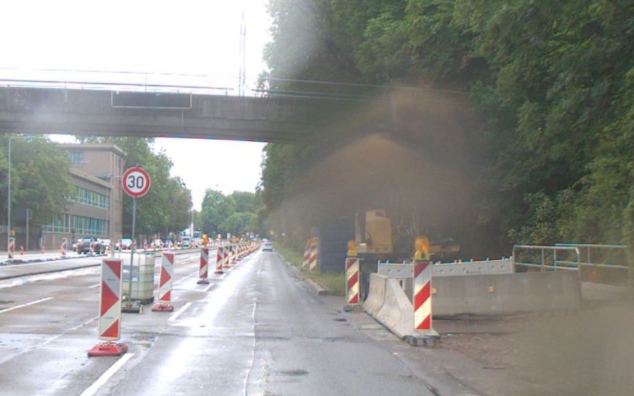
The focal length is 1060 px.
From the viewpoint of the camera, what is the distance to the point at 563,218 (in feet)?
94.1

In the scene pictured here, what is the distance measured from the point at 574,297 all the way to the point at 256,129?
14.4 meters

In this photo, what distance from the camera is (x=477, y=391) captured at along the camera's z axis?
35.9ft

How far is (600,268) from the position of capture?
2394 centimetres

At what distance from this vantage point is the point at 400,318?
18643 mm

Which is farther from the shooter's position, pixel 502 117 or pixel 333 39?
pixel 333 39

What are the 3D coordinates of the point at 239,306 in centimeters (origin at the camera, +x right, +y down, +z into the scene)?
(-183, 242, 2482)

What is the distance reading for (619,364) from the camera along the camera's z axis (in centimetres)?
1344

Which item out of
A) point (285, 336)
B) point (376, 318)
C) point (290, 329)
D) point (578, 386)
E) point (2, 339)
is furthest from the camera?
point (376, 318)

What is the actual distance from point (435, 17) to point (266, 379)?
29022 millimetres

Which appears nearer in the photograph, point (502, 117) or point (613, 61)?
point (613, 61)

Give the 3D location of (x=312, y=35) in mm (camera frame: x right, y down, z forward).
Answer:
(-203, -6780, 46897)

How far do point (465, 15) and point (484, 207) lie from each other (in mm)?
14339

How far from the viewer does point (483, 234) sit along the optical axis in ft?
120

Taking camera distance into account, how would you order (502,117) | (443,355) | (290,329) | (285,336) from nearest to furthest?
1. (443,355)
2. (285,336)
3. (290,329)
4. (502,117)

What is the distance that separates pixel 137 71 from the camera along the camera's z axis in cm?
3338

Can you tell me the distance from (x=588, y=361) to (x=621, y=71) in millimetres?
7024

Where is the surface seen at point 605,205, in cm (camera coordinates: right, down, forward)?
(673, 17, 2506)

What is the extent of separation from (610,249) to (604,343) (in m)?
8.86

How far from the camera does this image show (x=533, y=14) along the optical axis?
17.0 m

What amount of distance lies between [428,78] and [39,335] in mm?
25431

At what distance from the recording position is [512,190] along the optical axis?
3330 cm

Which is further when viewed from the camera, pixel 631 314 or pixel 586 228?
pixel 586 228
